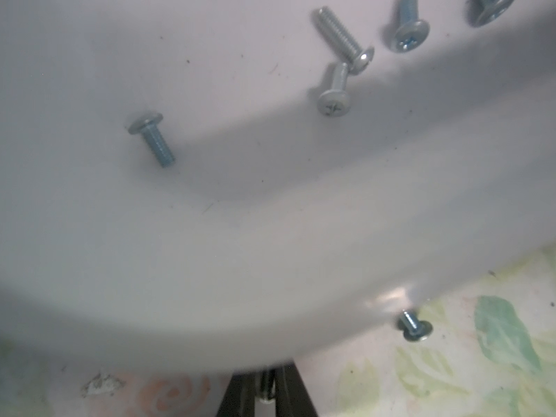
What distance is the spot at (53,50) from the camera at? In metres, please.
Looks like 0.080 metres.

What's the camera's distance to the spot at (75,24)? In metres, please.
Around 0.081 metres.

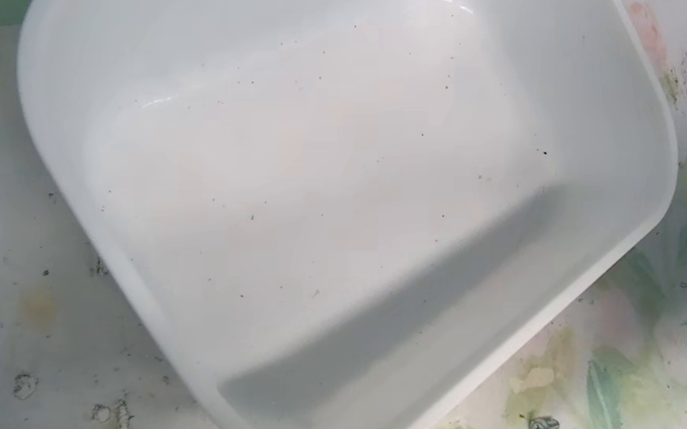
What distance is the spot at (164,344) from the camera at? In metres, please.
Looks like 0.140 metres.

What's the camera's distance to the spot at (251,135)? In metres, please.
Around 0.237 metres.

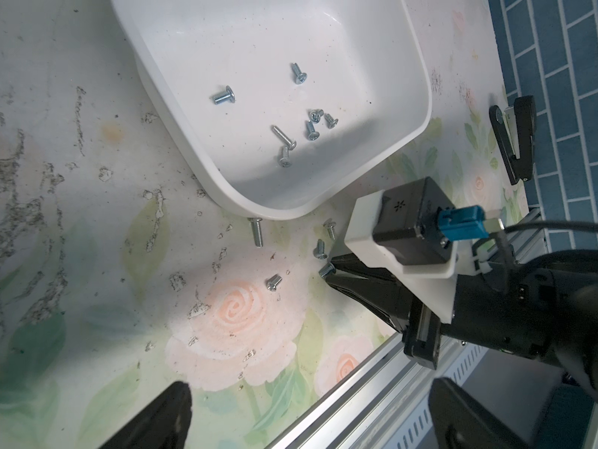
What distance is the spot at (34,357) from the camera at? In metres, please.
Looks like 0.142 metres.

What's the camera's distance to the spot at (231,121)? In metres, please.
Around 0.212 metres.

